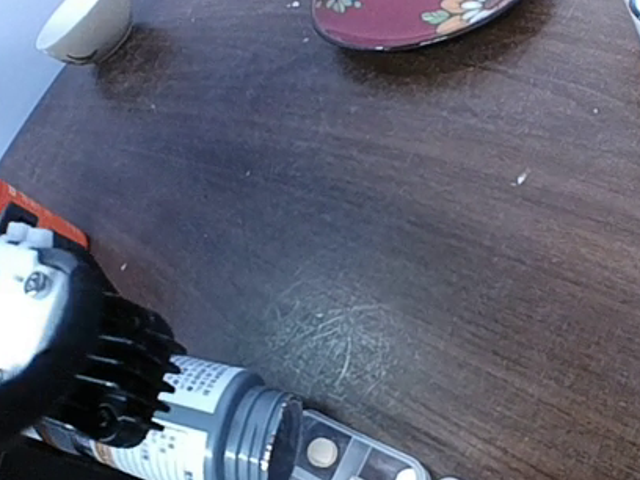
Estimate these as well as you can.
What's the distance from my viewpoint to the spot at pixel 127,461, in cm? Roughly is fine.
18 centimeters

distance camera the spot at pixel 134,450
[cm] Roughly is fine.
17 centimeters

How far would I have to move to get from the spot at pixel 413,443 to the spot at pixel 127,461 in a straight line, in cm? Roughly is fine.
11 centimeters

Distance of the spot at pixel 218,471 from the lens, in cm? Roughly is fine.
17 centimeters

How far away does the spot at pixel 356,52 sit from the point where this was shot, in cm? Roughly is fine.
33 centimeters

